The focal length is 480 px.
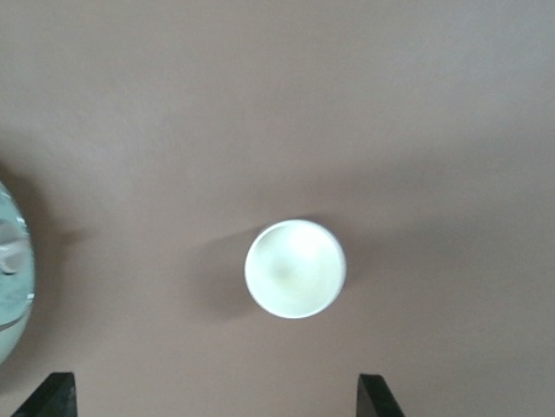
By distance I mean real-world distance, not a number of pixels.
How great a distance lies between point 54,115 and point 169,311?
0.209 meters

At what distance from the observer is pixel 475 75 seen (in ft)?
1.507

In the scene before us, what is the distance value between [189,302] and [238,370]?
83 millimetres

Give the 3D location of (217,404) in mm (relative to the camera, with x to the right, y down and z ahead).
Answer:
(-59, 193, 463)

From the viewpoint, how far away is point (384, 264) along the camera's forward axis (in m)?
0.467

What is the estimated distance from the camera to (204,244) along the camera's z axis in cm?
44.7

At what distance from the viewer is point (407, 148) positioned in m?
0.459

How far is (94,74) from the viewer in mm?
422

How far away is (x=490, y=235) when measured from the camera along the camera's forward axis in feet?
1.562

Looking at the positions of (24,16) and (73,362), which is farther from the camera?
(73,362)

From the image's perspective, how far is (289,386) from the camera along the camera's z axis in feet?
1.538

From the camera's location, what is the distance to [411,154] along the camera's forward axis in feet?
1.510

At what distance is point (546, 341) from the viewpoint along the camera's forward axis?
493 mm

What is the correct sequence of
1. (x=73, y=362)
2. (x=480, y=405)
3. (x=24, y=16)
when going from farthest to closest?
(x=480, y=405) > (x=73, y=362) > (x=24, y=16)

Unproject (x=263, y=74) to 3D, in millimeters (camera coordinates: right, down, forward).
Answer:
(-14, -122, 438)

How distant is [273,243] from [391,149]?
6.16 inches

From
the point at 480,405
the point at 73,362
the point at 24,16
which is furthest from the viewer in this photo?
the point at 480,405

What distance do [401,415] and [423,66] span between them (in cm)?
39.0

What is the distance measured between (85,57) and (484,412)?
519 mm

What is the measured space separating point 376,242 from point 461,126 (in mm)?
135

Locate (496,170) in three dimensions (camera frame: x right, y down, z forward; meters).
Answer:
(0.209, -0.036, 0.471)

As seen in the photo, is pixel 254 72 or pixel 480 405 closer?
pixel 254 72

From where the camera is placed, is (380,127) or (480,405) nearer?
(380,127)
